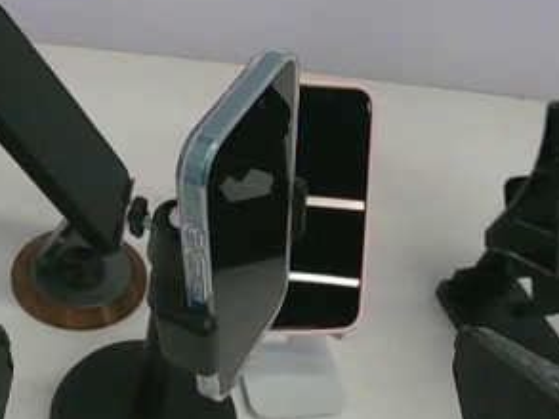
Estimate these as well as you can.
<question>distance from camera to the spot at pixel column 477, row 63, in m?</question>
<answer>0.824</answer>
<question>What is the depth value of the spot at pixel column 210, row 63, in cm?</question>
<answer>77.6</answer>
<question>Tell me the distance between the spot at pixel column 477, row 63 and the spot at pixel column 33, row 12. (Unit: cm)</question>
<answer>46.2</answer>
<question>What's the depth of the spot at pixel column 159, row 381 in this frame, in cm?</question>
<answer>40.6</answer>
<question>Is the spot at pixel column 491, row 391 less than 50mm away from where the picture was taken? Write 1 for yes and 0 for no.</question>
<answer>0</answer>
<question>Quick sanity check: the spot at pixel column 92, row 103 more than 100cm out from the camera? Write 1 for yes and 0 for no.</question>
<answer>0</answer>
